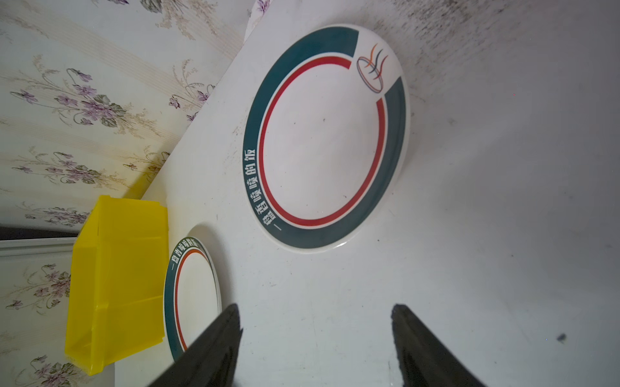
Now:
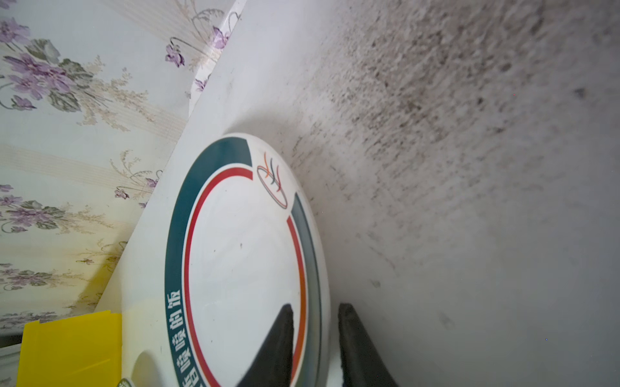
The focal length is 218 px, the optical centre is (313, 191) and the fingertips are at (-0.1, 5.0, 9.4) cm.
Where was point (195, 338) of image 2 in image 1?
[266, 184]
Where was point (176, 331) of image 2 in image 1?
[250, 177]
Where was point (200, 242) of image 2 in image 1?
[279, 117]
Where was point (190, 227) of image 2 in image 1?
[270, 107]
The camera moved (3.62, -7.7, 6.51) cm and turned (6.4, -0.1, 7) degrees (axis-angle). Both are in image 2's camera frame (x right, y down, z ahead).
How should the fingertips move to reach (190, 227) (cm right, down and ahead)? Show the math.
Same point in image 1: (270, 107)
Lens distortion: small, but non-square pixels can throw off triangulation
Estimated depth ~ 18.3 cm
Right of the camera = (x - centre x) * depth / focal length = (190 - 313) * 18.3 / 218 = -10.3 cm
Down from the camera = (y - centre y) * depth / focal length = (227 - 191) * 18.3 / 218 = 3.0 cm
From the fingertips = (right, down, depth) - fingertips = (-10.3, 3.0, 18.3) - (-0.1, 5.0, 9.4) = (-10.2, -2.0, 8.9) cm
If I closed now, would that point be between the fingertips? no
